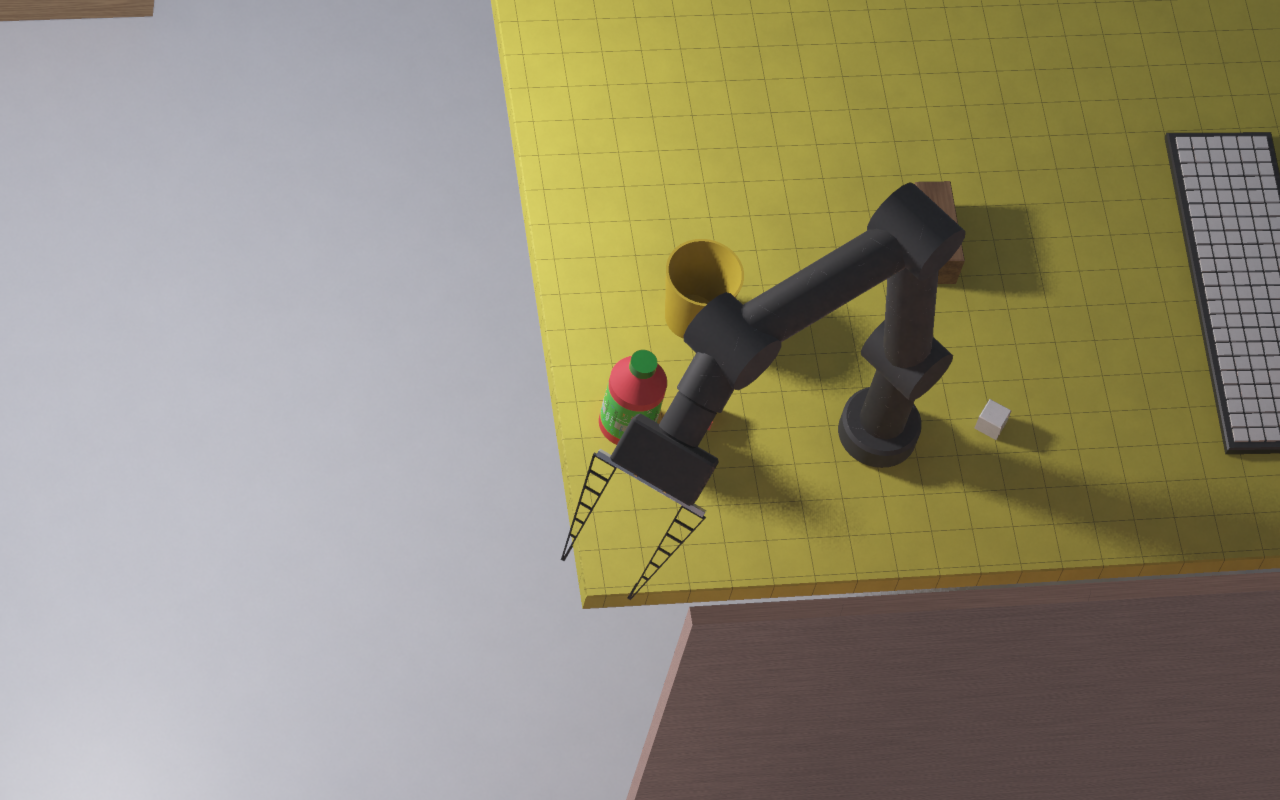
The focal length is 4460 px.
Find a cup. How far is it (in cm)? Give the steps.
Pixel: (698, 280)
Opposite edges: (665, 304), (732, 251)
Size in pixels = √((732 − 665)² + (304 − 251)²) = 85 px
True size ≈ 9.9 cm
Depth = focal length × true size / size in pixels = 4460 × 9.9 / 85 = 519.5 cm
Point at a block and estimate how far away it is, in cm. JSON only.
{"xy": [992, 419], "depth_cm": 503.1}
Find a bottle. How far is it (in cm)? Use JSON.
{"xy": [632, 393], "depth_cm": 489.2}
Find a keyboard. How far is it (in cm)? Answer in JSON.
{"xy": [1235, 274], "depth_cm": 519.4}
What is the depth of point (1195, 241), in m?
5.21
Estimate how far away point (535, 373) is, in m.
5.80
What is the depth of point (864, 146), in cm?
523.1
